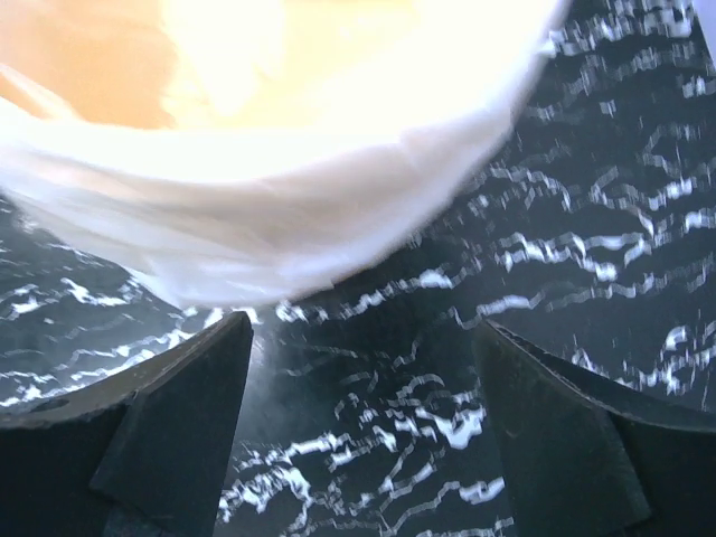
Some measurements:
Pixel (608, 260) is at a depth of 39.9 cm.
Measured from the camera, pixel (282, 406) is 34.6 cm away.
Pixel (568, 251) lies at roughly 39.4 cm from the camera.
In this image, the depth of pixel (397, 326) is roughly 36.6 cm.
